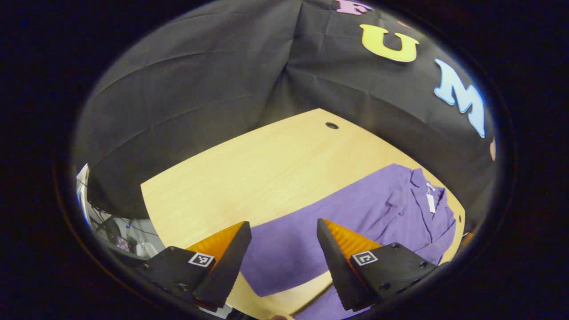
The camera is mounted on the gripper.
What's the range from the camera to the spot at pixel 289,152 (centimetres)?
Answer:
35.9 centimetres.
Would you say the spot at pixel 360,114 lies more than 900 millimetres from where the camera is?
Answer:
No.
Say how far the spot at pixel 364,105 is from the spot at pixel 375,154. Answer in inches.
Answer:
14.9 inches.
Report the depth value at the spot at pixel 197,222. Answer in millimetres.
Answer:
184 millimetres.
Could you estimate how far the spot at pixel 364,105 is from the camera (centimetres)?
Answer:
60.8 centimetres.
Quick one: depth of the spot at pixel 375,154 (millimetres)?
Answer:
418 millimetres.
